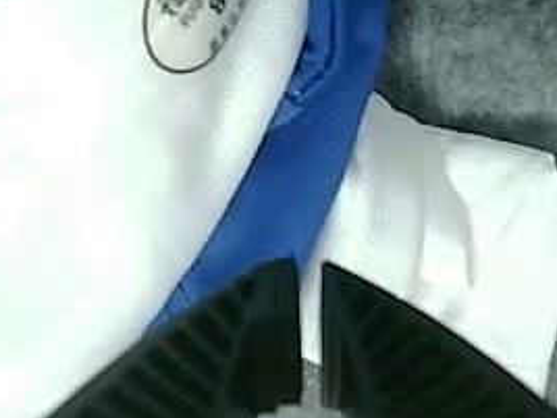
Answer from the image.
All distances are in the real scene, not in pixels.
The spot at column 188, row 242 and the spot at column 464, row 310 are 7.6 cm apart.
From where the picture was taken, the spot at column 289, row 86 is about 15.7 cm away.
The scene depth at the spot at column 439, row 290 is 19.7 cm.
